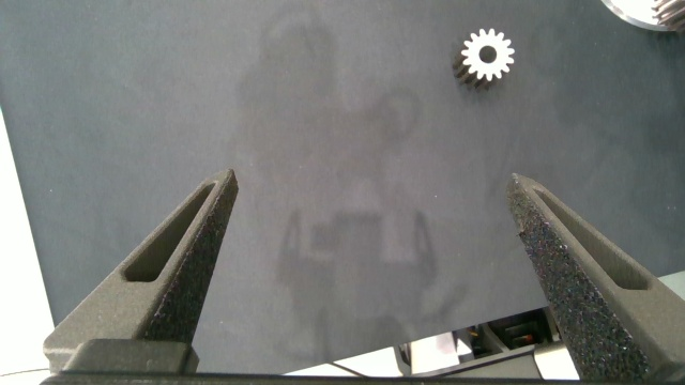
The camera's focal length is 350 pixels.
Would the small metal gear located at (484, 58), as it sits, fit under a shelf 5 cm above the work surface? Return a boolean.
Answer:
True
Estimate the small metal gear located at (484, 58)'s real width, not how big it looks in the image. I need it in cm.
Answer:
3.9 cm.
